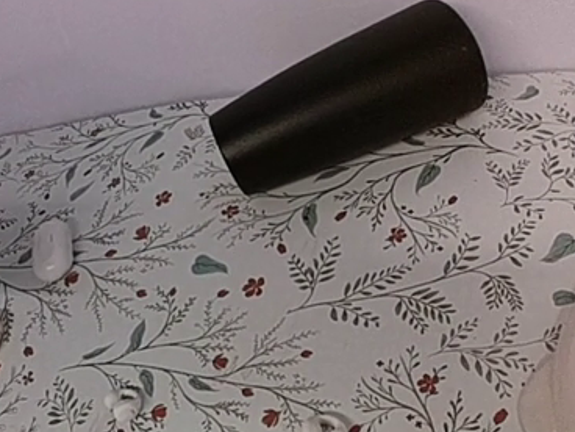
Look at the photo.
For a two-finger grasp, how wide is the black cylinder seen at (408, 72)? About 8 centimetres, judging by the image.
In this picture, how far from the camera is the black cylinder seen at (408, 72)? 36 centimetres from the camera.
